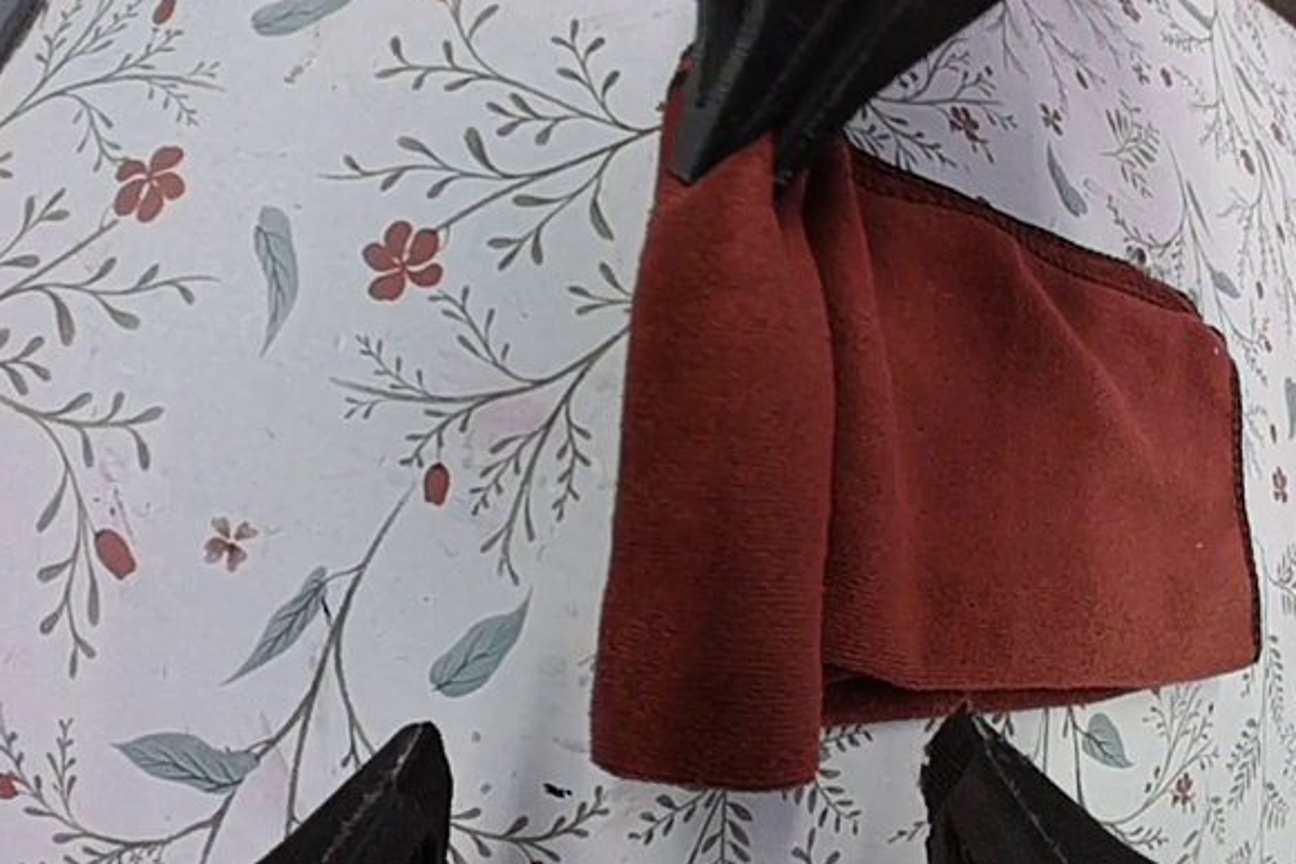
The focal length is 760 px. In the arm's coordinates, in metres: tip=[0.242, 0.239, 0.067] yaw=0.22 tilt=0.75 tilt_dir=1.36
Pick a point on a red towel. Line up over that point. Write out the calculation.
Red towel: at (932, 476)
Spot straight below the gripper: (641, 730)
Gap right in the image: about 0.084 m
Gap up in the image: about 0.044 m
Image right, in the arm's axes = (cos(yaw), sin(yaw)) = (cos(0.22), sin(0.22)) = (0.976, 0.218)
Image up, in the arm's axes = (-sin(yaw), cos(yaw)) = (-0.218, 0.976)
Move = gap right * image right + gap up * image up = 0.084 * (0.976, 0.218) + 0.044 * (-0.218, 0.976) = (0.072, 0.061) m
Target = tip + move = (0.242, 0.239) + (0.072, 0.061) = (0.314, 0.300) m
Distance to move = sqrt(0.072^2 + 0.061^2) = 0.094 m
Lined up to begin with (within 0.02 m)? 0.094 >= 0.02, so no
